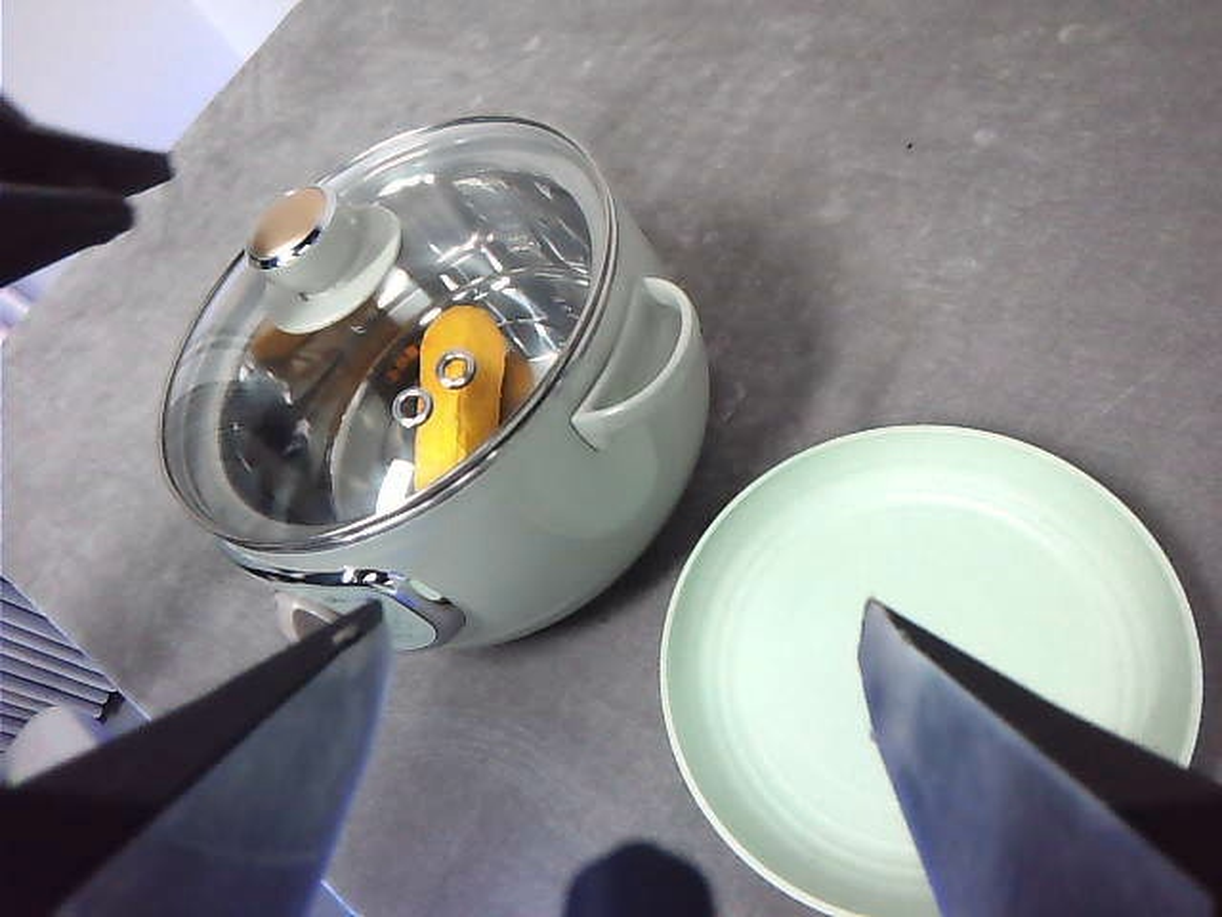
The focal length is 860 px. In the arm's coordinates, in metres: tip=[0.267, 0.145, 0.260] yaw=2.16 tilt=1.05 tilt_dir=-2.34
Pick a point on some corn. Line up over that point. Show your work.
Corn: pixel (461, 409)
Going straight down, the gripper lands at: (856, 908)
Error right in the picture ≈ -0.142 m
Error up in the picture ≈ 0.208 m
Picture right, in the arm's axes = (cos(yaw), sin(yaw)) = (cos(2.16), sin(2.16)) = (-0.556, 0.831)
Picture up, in the arm's axes = (-sin(yaw), cos(yaw)) = (-0.831, -0.556)
Move = error right × picture right + error up × picture up = -0.142 × (-0.556, 0.831) + 0.208 × (-0.831, -0.556) = (-0.094, -0.234) m
New position = tip + move = (0.267, 0.145) + (-0.094, -0.234) = (0.173, -0.089) m
Length of the move = √((-0.094)² + (-0.234)²) = 0.252 m
Lined up already (within 0.02 m)? 0.252 ≥ 0.02, so no
